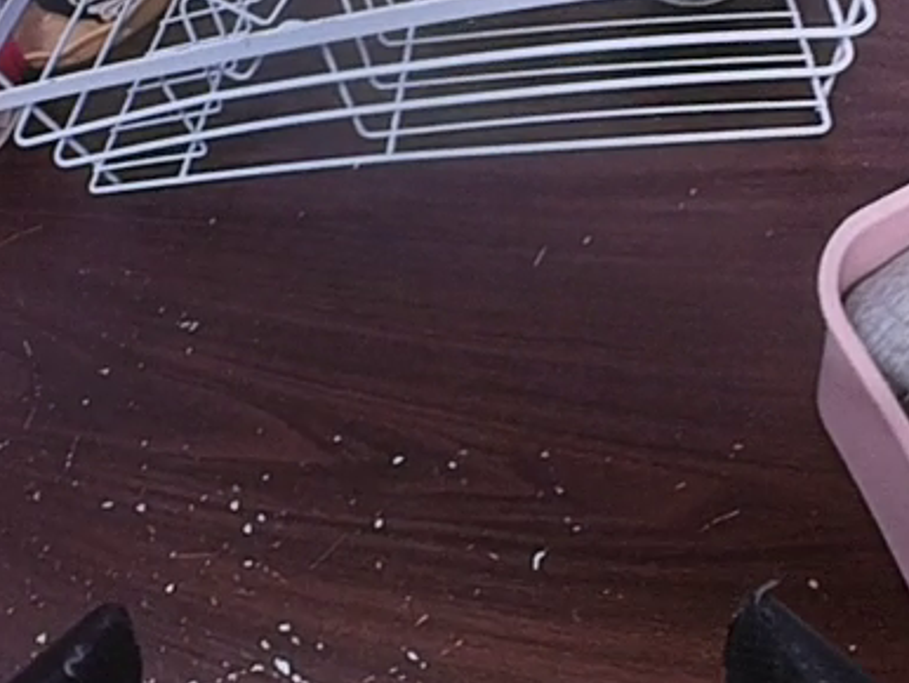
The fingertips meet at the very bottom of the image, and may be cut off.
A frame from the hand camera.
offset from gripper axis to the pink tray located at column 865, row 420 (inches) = 4.8 to the right / 1.6 down
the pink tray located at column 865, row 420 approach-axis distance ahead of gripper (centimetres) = 9.4
